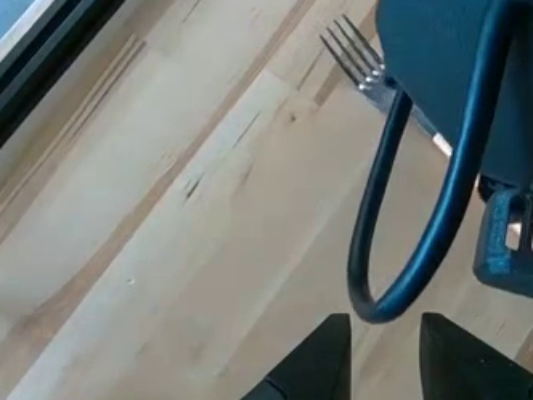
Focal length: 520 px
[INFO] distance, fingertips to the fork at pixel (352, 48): 26cm
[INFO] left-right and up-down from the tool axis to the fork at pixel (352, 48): 1cm left; 6cm up
